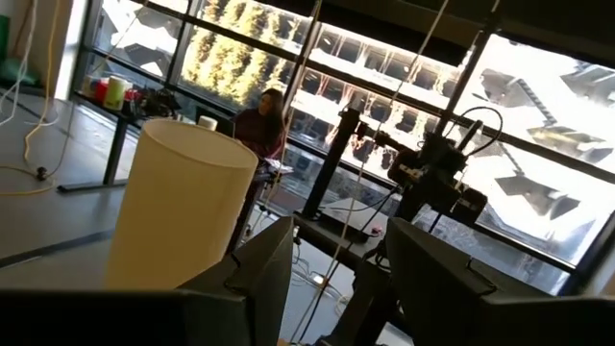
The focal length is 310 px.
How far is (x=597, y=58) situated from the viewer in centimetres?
241.4

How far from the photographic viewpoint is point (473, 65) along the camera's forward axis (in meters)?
2.78

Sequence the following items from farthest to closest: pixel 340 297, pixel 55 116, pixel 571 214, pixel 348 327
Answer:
pixel 55 116 > pixel 571 214 > pixel 340 297 > pixel 348 327

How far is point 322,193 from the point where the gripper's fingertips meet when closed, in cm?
95.4

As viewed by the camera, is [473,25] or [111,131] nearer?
[473,25]

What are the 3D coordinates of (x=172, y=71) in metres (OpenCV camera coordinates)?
(-1.718, -1.303, 3.853)

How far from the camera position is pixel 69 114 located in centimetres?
385.7

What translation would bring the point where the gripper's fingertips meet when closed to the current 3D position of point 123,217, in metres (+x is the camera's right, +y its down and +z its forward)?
(-0.258, 0.036, 0.300)

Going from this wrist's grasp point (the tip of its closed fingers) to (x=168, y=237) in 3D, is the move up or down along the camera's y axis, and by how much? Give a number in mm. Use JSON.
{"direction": "down", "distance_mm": 59}

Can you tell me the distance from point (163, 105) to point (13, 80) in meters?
2.92

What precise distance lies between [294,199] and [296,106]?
1033 millimetres

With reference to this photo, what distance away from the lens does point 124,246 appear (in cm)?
40.9

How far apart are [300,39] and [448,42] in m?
1.48

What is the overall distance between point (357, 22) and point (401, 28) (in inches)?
16.13

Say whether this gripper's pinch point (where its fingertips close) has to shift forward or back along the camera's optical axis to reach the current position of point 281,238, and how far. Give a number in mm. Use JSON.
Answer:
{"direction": "back", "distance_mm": 25}

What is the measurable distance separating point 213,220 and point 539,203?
3379 millimetres

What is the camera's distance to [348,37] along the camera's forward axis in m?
3.18

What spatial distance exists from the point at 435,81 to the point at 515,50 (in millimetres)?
706

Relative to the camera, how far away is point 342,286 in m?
2.58

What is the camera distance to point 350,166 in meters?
3.33

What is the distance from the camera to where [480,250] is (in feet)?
10.13

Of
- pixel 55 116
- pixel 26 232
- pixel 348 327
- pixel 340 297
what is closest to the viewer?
pixel 348 327

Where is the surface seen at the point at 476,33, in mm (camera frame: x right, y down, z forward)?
(1413, -1219, 2625)

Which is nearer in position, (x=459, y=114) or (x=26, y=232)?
(x=26, y=232)

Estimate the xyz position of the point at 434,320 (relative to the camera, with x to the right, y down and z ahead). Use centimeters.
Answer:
(2.9, 3.4, 7.2)

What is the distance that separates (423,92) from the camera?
3.10 metres

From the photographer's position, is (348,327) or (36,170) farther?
(36,170)
